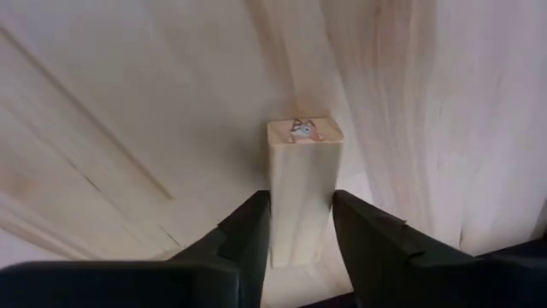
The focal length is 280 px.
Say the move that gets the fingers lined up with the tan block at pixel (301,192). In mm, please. left: 3 / up: 8
